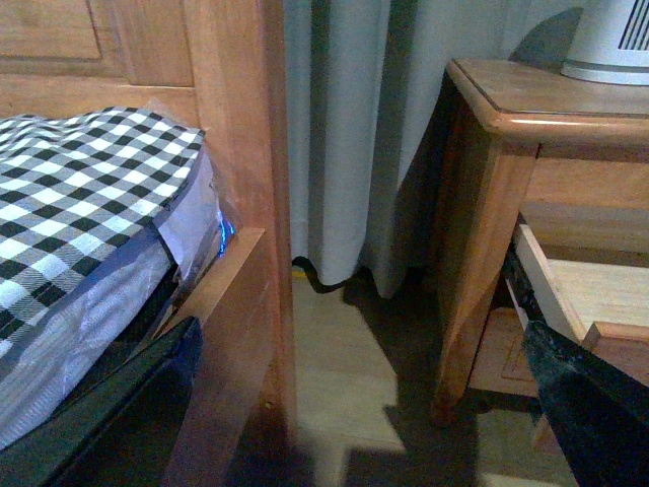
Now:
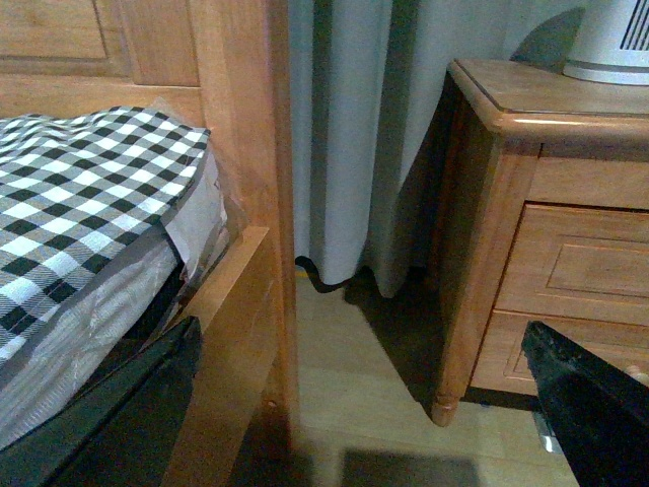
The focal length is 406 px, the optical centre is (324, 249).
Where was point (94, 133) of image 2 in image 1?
[87, 134]
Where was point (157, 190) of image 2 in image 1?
[150, 191]
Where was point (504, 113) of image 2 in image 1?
[501, 113]
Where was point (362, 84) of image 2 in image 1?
[360, 84]
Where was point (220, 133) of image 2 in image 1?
[215, 134]
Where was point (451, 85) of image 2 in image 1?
[449, 86]
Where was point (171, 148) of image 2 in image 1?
[165, 149]
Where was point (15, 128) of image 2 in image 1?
[8, 129]
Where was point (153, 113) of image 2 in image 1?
[147, 113]
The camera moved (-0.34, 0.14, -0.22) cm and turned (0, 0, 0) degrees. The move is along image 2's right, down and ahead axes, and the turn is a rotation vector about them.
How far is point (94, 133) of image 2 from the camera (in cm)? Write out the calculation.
Match in image 1: (87, 134)
Lens distortion: small
Without the rotation = (87, 134) rotated by (0, 0, 0) degrees = (87, 134)
Shift in x = 87 - 94 = -7 px, too small to triangulate
Depth ≈ 29.0 cm
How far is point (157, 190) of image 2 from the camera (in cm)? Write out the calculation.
Match in image 1: (150, 191)
Lens distortion: small
Without the rotation = (150, 191) rotated by (0, 0, 0) degrees = (150, 191)
Shift in x = 150 - 157 = -7 px, too small to triangulate
Depth ≈ 25.2 cm
